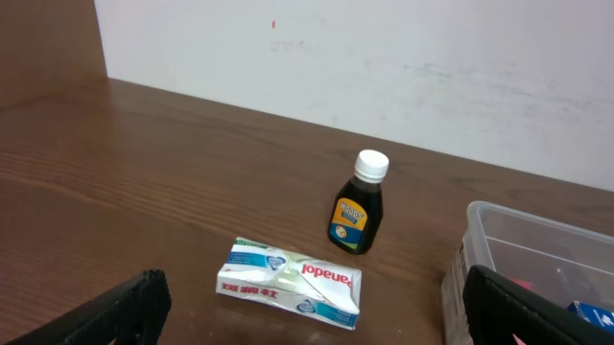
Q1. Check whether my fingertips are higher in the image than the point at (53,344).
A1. yes

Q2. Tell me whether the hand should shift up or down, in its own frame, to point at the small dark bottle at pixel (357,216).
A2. down

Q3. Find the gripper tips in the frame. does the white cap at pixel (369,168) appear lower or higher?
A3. higher

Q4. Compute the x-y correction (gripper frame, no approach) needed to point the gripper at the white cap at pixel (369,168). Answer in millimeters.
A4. 56 millimeters right; 51 millimeters down

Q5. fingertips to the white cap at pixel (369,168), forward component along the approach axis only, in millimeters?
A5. approx. 192 millimeters

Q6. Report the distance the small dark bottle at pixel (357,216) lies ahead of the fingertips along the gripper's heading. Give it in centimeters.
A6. approx. 19.3 centimeters

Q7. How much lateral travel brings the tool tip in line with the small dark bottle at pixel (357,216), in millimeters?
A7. 48 millimeters right

